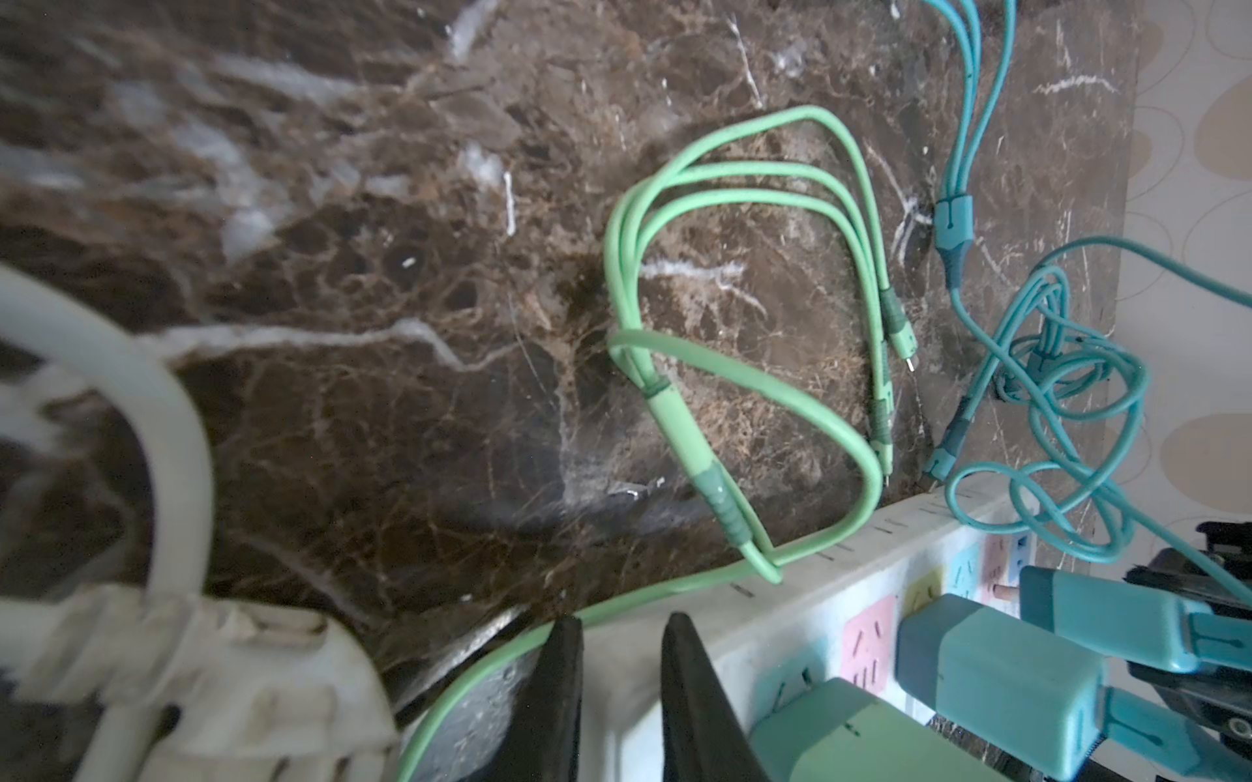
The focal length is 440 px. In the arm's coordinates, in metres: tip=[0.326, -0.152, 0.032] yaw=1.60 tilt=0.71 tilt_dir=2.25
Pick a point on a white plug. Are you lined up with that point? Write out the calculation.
White plug: at (223, 676)
Going straight down, the gripper lands at: (571, 592)
Error right in the image ~ -0.065 m
Error up in the image ~ 0.015 m (measured parallel to the ground, though from here the point appears below the landing spot)
Image right, in the arm's axes = (cos(yaw), sin(yaw)) = (cos(1.60), sin(1.60)) = (-0.029, 1.000)
Image up, in the arm's axes = (-sin(yaw), cos(yaw)) = (-1.000, -0.029)
Move = error right * image right + error up * image up = -0.065 * (-0.029, 1.000) + 0.015 * (-1.000, -0.029) = (-0.013, -0.065) m
Target = tip + move = (0.326, -0.152) + (-0.013, -0.065) = (0.313, -0.217) m
Length of the move = sqrt((-0.013)**2 + (-0.065)**2) = 0.066 m
Lined up (within 0.02 m)? 0.066 >= 0.02, so no
